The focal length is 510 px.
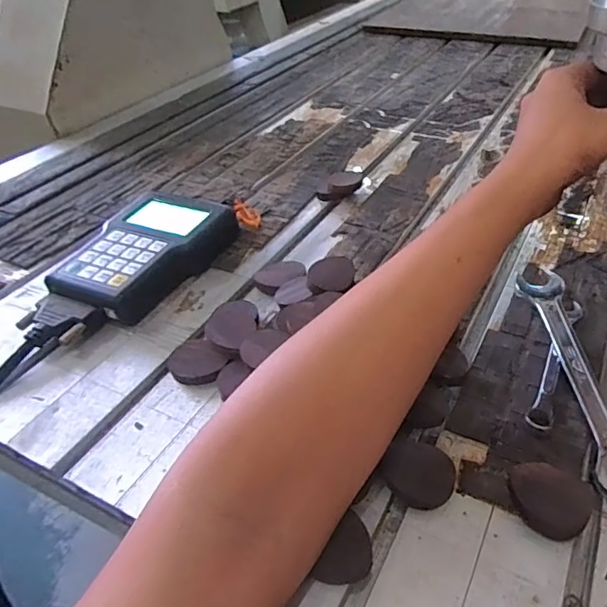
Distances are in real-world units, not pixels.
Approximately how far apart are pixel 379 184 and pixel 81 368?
35.1 cm

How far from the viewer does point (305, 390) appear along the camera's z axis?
0.819 ft

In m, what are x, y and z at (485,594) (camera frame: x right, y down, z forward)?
(0.092, 0.146, 0.253)

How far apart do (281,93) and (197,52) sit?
0.248 meters

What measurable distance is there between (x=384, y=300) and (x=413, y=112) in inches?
21.34

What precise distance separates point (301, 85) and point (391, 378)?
2.394ft

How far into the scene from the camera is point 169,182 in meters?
0.638

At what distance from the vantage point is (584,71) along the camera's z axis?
31.6 cm

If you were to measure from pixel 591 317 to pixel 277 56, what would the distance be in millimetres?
855

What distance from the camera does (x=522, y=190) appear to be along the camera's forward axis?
11.10 inches

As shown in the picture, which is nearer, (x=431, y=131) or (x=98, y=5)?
(x=431, y=131)

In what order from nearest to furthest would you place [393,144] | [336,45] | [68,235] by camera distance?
[68,235] → [393,144] → [336,45]

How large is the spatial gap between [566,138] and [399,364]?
17.3 cm

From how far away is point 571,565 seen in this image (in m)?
0.265

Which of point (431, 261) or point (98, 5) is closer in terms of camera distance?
point (431, 261)

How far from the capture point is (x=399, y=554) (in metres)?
0.274

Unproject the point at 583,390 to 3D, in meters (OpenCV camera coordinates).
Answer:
(0.184, 0.057, 0.314)

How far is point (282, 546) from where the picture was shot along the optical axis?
24.1cm

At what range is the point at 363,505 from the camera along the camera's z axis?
0.295m

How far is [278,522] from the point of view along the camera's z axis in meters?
0.240

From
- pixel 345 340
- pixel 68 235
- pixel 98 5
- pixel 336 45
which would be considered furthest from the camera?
pixel 336 45

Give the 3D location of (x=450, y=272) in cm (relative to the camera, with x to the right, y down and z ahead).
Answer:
(8.3, -1.7, 27.4)

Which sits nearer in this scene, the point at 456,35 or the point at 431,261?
the point at 431,261
